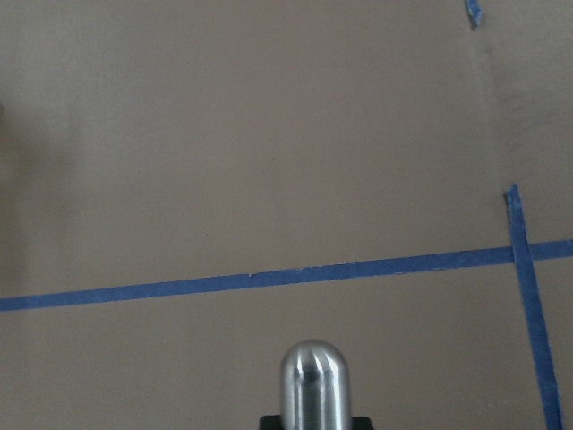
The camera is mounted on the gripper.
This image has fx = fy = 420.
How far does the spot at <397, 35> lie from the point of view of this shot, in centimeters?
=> Roughly 28.3 centimeters.
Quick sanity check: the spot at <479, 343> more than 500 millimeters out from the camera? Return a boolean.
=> False
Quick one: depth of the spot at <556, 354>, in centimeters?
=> Roughly 23.3 centimeters.
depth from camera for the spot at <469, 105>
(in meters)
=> Roughly 0.265 meters.
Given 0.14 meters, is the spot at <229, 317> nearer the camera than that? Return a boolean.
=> False
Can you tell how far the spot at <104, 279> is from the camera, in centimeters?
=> Roughly 30.3 centimeters.
